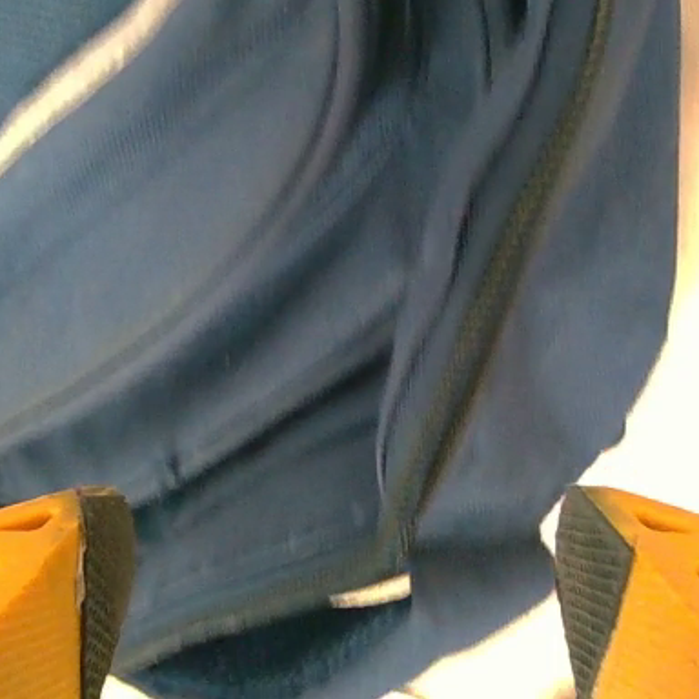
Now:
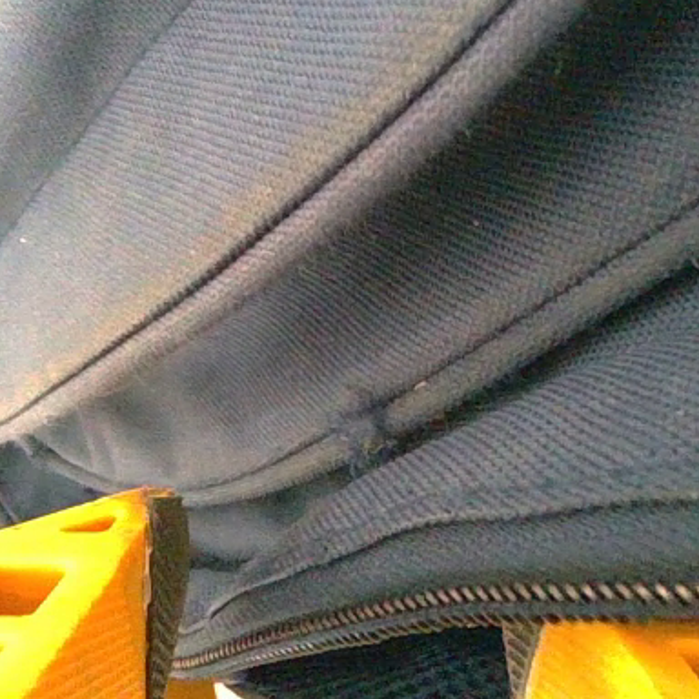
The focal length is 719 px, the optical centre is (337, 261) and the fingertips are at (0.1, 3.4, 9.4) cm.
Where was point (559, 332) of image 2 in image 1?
[258, 429]
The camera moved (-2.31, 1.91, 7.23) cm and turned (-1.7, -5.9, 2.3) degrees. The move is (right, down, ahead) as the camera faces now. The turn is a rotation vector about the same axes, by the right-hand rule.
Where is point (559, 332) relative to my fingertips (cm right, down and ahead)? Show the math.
In image 1: (258, 429)
Lens distortion: small
Without the rotation = (258, 429) rotated by (1.7, 5.9, -2.3) degrees = (339, 407)
Shift in x = 339 - 559 = -220 px
Pixels from centre = 339 - 337 = 2 px
Depth = (focal length × move right - pixels from centre × move ahead) / shift = (719 × (-2.31) - 2 × 7.23) / (-220) = (-1660.89 - 14.46) / (-220) = -1675.35 / (-220) = 7.6 cm
Right of the camera = (x - centre x) × depth / focal length = (559 - 337) × 7.6 / 719 = 2.3 cm
Down from the camera = (y - centre y) × depth / focal length = (332 - 261) × 7.6 / 719 = 0.8 cm
Offset = (right, down, depth) - fingertips = (2.3, 0.8, 7.6) - (0.1, 3.4, 9.4) = (2.2, -2.6, -1.8) cm
Is that point where the fingertips would close? no
